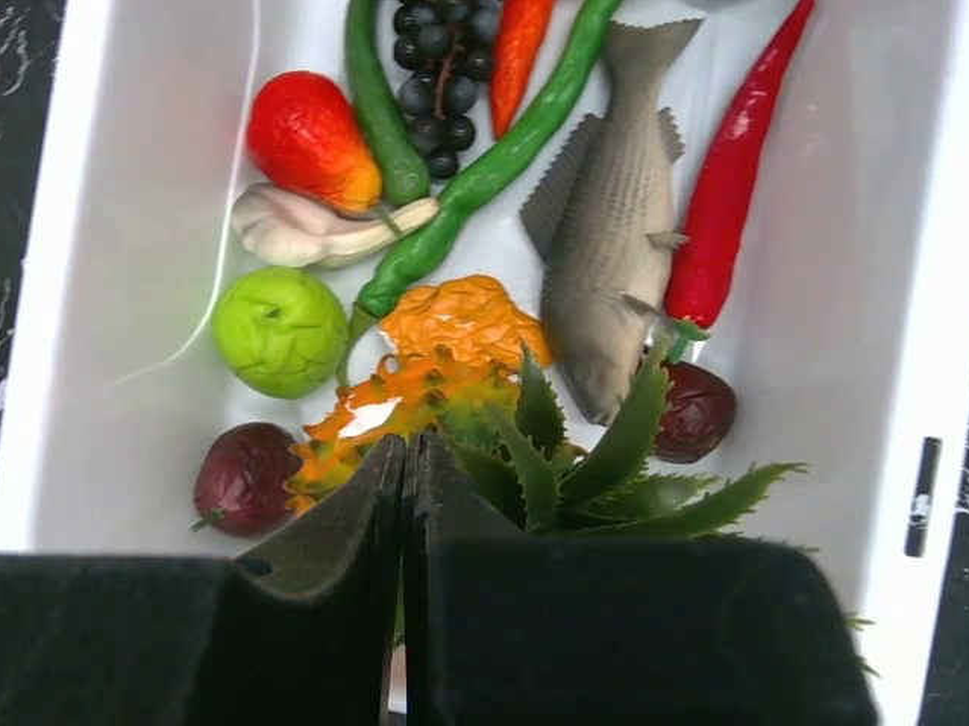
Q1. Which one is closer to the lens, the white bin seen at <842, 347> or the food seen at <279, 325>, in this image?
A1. Going with the white bin.

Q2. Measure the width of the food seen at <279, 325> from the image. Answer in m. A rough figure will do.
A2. Approximately 0.07 m.

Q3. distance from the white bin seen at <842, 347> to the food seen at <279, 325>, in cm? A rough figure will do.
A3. Just about 23 cm.

